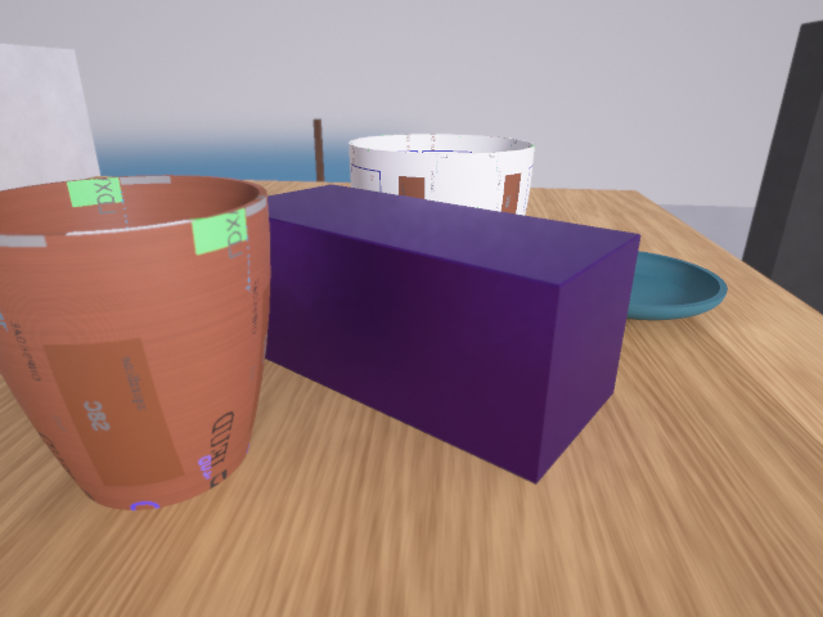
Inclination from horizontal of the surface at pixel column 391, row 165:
90 degrees
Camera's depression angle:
23 degrees
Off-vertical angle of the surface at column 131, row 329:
5 degrees
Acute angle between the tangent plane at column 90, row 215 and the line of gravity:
3 degrees
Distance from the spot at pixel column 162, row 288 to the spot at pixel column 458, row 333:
0.106 metres
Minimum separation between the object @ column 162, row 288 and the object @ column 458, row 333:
0.029 metres
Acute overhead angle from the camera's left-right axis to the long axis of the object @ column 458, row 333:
38 degrees
